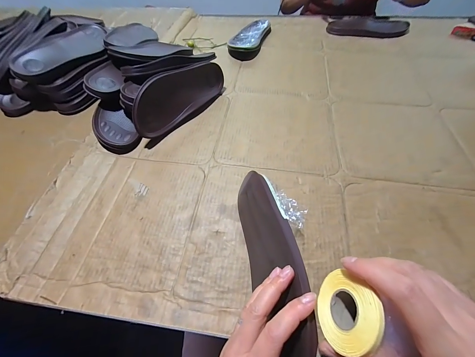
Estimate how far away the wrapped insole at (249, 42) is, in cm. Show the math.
Opposite edges: (230, 55), (269, 22)
True size ~ 16.5 cm
Size in the image = sqrt((269 - 230)**2 + (55 - 22)**2) = 51 px
Focal length ~ 220 px
Depth = focal length * true size / size in the image = 220 * 16.5 / 51 = 71.2 cm
